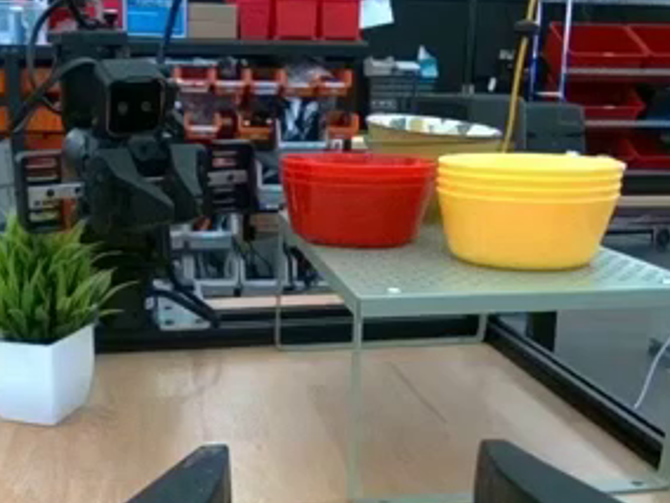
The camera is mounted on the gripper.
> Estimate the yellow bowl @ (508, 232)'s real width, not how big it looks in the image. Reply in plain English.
Around 4.2 centimetres, I'd say.
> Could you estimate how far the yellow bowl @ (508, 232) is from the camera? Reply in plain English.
The yellow bowl @ (508, 232) sits about 47.8 centimetres away.
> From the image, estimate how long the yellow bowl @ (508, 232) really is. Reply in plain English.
Somewhere around 9.8 centimetres.
